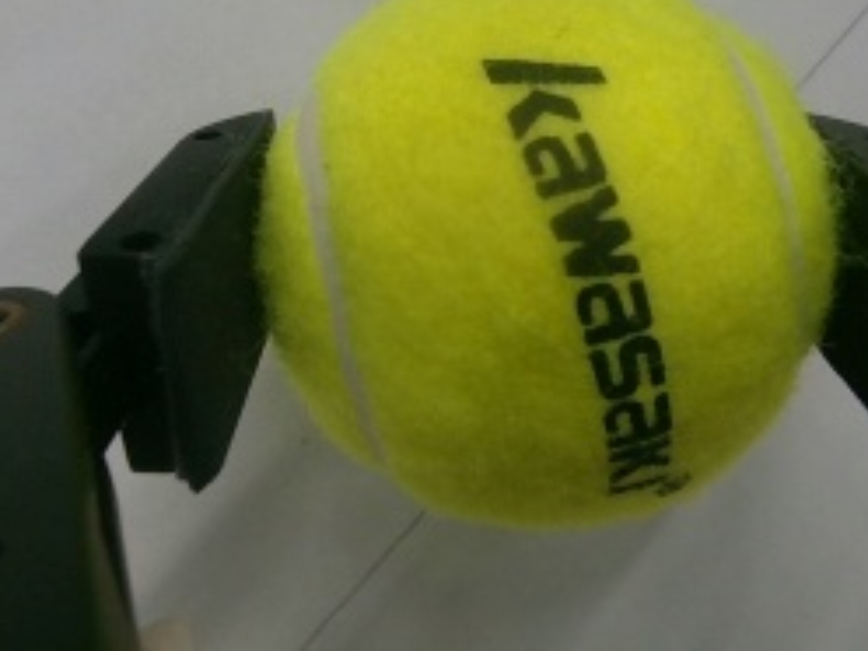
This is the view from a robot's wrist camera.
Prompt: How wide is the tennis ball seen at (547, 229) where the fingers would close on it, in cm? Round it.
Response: Measured across, the tennis ball seen at (547, 229) comes to 6 centimetres.

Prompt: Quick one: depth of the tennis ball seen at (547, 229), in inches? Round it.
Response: The tennis ball seen at (547, 229) appears at a camera distance of 3 inches.

